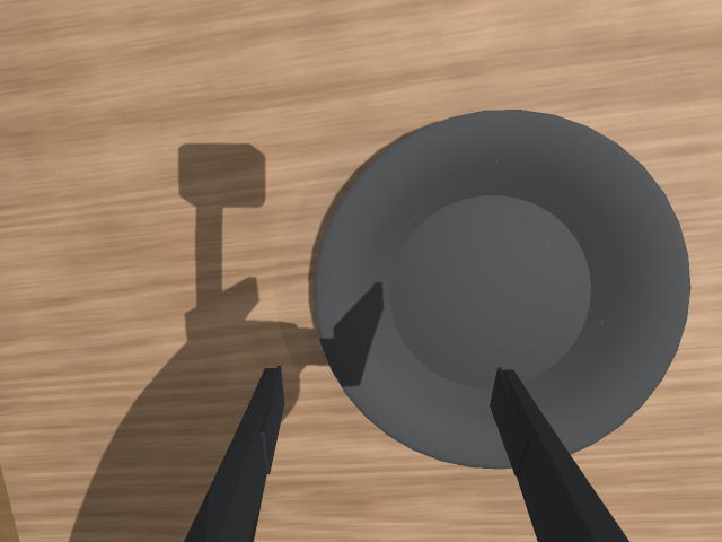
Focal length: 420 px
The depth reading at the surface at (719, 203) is 24 centimetres.
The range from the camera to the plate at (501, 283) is 26 centimetres.
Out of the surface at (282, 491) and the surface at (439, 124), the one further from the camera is the surface at (282, 491).
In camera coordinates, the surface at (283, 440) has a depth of 29 centimetres.
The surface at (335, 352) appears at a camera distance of 26 centimetres.
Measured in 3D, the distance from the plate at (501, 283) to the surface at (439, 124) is 10 centimetres.
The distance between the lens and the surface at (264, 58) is 26 centimetres.
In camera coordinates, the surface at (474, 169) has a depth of 24 centimetres.
